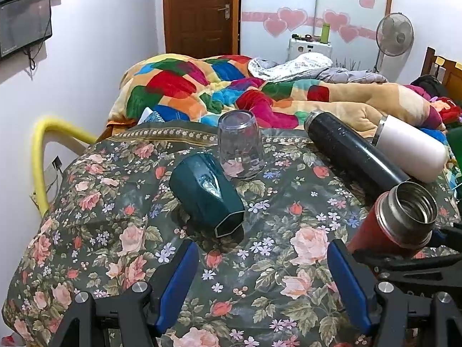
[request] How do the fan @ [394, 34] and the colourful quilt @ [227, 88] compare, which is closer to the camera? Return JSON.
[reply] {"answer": "colourful quilt"}
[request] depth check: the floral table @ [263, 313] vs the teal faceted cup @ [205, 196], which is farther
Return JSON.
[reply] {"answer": "teal faceted cup"}
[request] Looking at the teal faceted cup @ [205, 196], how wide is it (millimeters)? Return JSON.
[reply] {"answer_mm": 65}
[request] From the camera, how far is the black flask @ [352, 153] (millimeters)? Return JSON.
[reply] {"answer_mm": 298}
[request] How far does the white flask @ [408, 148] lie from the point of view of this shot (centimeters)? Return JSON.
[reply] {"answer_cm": 30.4}
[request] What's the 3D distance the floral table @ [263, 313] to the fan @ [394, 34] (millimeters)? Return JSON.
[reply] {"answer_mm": 1994}
